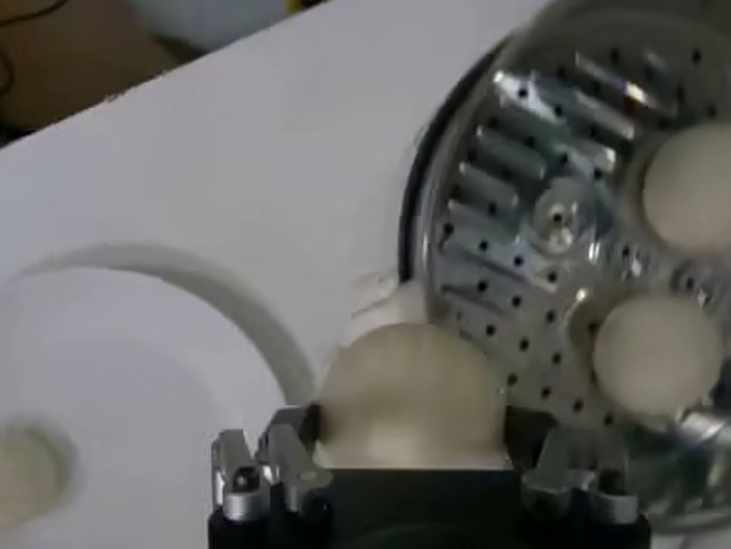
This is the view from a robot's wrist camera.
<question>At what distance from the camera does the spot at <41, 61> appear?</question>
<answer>109.4 cm</answer>
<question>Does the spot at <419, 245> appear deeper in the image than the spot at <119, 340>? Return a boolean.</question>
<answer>False</answer>
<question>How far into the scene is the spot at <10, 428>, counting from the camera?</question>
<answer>46.5 cm</answer>
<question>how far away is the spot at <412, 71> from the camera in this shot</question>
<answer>47.1 cm</answer>
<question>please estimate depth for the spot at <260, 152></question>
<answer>46.7 cm</answer>
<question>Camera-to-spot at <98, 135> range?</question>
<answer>45.4 cm</answer>
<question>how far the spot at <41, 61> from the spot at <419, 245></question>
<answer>109.8 cm</answer>
